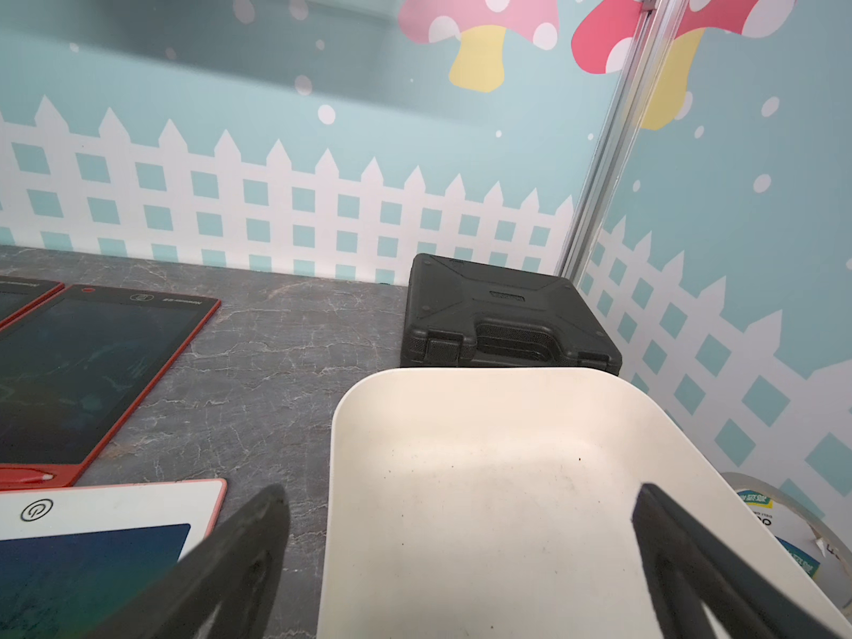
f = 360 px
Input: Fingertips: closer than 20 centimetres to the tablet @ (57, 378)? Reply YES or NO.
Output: NO.
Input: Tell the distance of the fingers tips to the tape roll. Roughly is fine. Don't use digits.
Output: Thirty-two centimetres.
